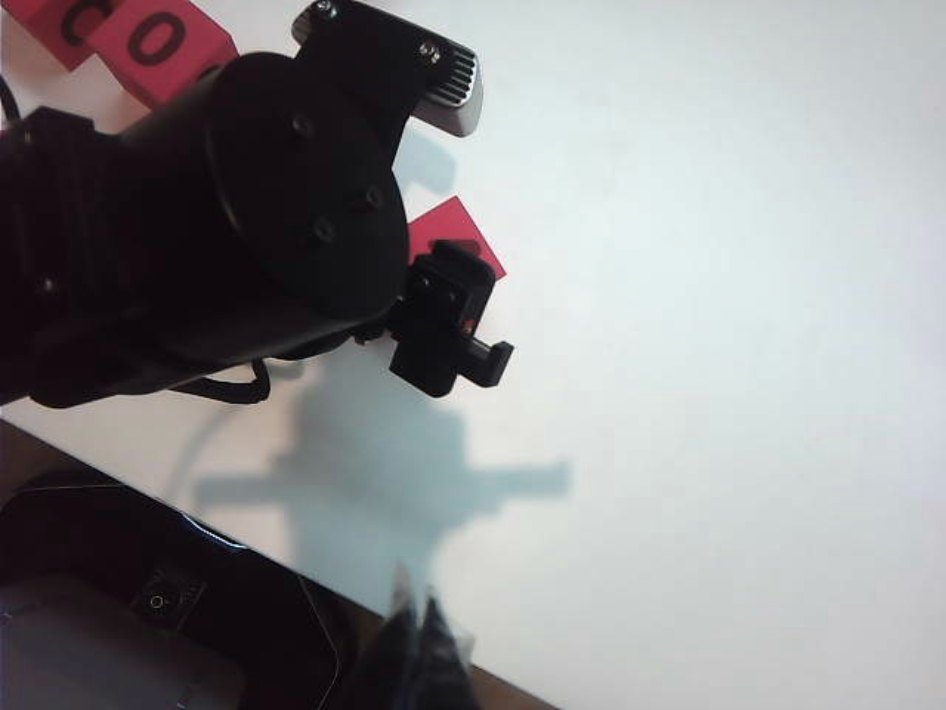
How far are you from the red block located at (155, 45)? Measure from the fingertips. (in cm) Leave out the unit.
34.9

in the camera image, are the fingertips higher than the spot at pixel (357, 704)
yes

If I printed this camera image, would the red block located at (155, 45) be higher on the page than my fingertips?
yes

